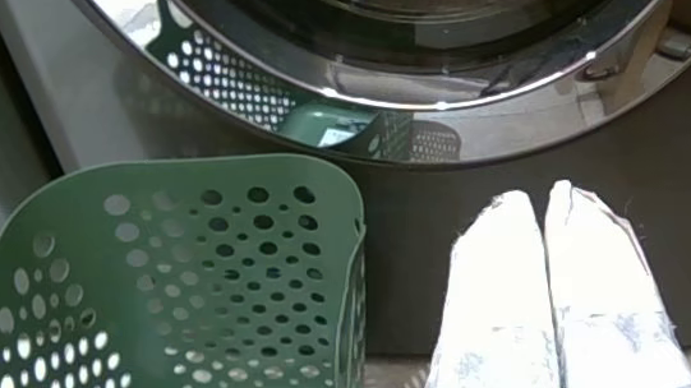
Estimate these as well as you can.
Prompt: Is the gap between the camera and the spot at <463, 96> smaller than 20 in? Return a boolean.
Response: False

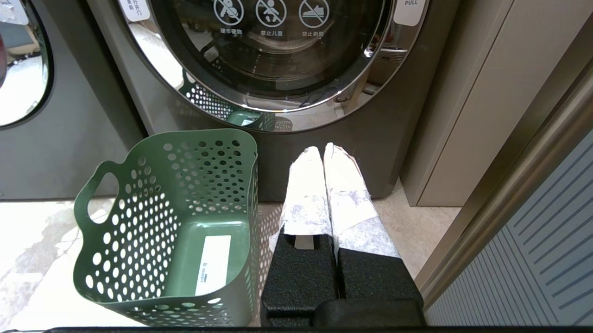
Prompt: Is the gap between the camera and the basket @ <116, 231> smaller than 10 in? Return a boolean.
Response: False

